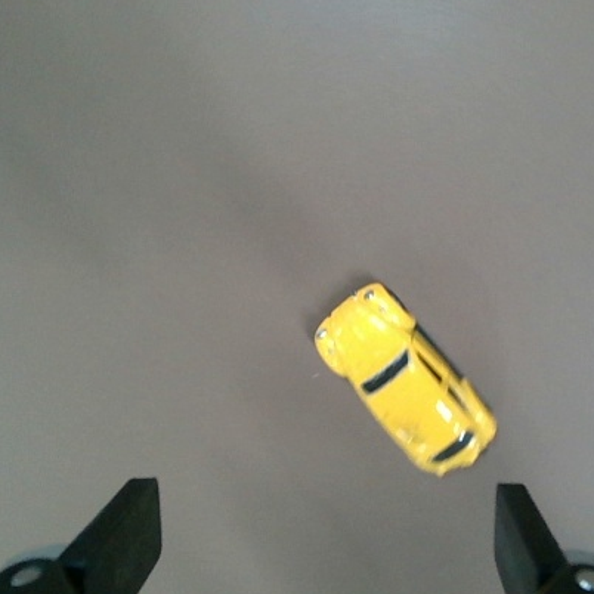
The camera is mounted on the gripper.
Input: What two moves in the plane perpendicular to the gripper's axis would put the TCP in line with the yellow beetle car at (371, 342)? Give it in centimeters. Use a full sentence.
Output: The sideways and vertical offset from the gripper's axis to the yellow beetle car at (371, 342) is 1.3 cm right and 2.0 cm up.
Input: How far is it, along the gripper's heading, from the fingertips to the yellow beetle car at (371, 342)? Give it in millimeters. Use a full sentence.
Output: Ignoring sideways offset, the yellow beetle car at (371, 342) is ahead of the fingertips along the gripper's axis by 112 mm.
